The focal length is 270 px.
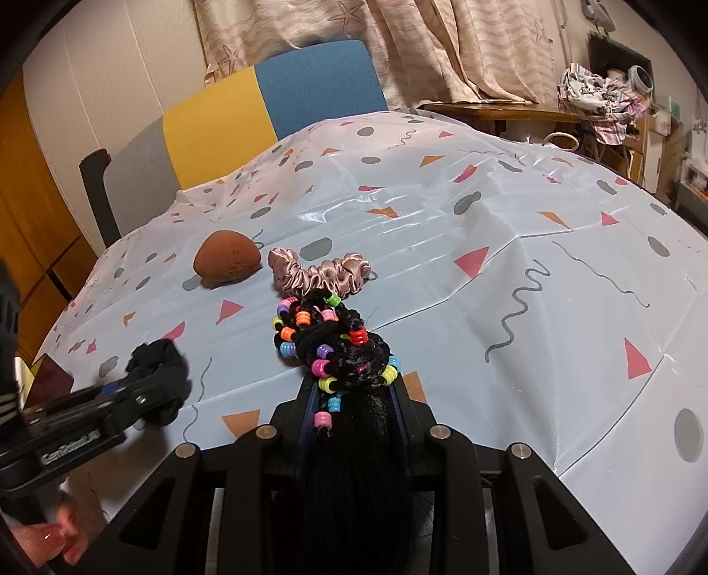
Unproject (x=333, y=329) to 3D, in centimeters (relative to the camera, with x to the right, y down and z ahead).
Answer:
(-0.8, 0.9, 11.6)

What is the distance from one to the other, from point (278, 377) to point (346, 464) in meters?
0.079

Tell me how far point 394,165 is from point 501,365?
29.5cm

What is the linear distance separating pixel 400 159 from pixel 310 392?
33.5 centimetres

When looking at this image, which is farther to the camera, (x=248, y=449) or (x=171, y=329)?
(x=171, y=329)

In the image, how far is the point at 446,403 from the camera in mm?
111

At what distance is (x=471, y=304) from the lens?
14.3 centimetres

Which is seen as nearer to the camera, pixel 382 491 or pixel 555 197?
pixel 382 491

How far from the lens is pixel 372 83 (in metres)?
0.663

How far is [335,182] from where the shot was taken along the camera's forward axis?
307 millimetres

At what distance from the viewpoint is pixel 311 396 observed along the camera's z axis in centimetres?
9.6

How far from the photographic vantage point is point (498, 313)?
0.436 ft

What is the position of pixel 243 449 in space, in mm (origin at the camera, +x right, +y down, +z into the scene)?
(-31, 40, 66)

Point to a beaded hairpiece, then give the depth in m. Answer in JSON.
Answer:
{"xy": [330, 341], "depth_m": 0.113}

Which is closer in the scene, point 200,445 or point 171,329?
point 200,445

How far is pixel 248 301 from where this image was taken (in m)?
0.203

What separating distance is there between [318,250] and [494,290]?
0.144 metres

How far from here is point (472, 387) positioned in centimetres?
11.2
